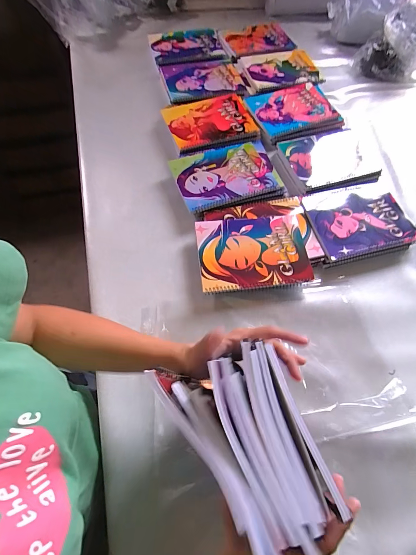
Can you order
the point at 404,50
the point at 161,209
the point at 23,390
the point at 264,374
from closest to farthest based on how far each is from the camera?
the point at 23,390
the point at 264,374
the point at 161,209
the point at 404,50

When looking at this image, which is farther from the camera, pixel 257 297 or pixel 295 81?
pixel 295 81

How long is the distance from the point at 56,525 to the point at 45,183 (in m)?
1.514

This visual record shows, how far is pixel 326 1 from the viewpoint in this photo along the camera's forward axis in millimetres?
915

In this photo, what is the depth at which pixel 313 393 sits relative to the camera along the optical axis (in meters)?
0.433

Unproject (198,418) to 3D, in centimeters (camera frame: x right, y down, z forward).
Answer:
(-0.8, 12.3, 25.0)

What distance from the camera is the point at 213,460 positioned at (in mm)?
233

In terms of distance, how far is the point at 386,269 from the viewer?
1.747 ft

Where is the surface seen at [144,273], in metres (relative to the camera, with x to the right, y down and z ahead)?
(-0.113, -0.006, 0.533)

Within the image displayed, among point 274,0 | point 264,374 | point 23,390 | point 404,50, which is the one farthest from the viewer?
point 274,0

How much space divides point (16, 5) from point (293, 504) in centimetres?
153.3

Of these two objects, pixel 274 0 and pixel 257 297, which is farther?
pixel 274 0

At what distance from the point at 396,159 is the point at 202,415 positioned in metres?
0.910

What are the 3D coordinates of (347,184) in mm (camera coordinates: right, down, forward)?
(303, -200, 608)

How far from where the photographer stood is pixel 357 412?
0.420m

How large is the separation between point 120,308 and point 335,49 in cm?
100.6

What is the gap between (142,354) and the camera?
342mm

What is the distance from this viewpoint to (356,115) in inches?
29.55

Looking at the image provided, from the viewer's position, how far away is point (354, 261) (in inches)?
21.53

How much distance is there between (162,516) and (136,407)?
137mm

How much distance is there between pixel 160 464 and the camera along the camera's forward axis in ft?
1.284

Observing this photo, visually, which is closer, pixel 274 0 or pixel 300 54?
pixel 300 54

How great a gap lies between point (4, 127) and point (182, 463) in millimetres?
1516
